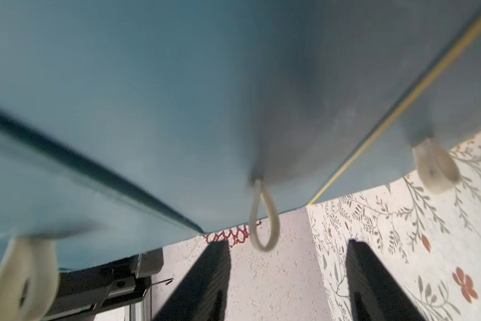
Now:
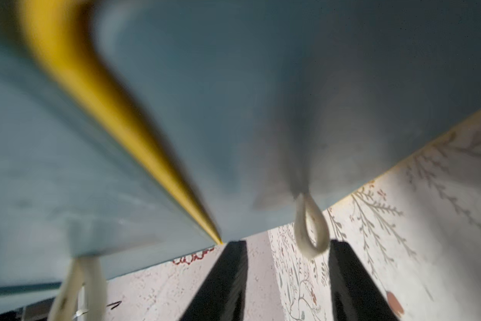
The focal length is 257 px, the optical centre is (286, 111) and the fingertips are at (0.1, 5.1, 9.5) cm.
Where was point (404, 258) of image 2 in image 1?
out of view
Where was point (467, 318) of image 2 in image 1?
out of view
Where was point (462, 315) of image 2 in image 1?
out of view
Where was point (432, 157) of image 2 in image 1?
out of view
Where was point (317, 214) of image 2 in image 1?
[445, 156]
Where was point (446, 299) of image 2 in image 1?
out of view
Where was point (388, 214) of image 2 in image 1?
out of view
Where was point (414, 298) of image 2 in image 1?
out of view
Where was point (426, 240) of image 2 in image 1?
out of view
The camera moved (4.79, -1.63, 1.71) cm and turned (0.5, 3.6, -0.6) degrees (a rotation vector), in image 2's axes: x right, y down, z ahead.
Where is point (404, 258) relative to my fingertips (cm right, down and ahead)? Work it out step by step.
Same point in image 1: out of view, so can't triangulate
Depth by eye ≈ 11.0 cm
Right of the camera ≈ 5.0 cm
Down from the camera ≈ 5.9 cm
Offset = (right, down, depth) - fingertips = (5.0, 5.9, 11.0) - (0.1, 5.1, 9.5) = (4.9, 0.8, 1.5) cm
Would the fingertips close on that exact spot? maybe
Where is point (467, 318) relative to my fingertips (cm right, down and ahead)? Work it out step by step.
Same point in image 1: out of view, so can't triangulate
Depth by eye ≈ 8.3 cm
Right of the camera ≈ 5.9 cm
Down from the camera ≈ 6.3 cm
Offset = (right, down, depth) - fingertips = (5.9, 6.3, 8.3) - (0.1, 5.1, 9.5) = (5.8, 1.2, -1.2) cm
Would the fingertips close on that exact spot? no
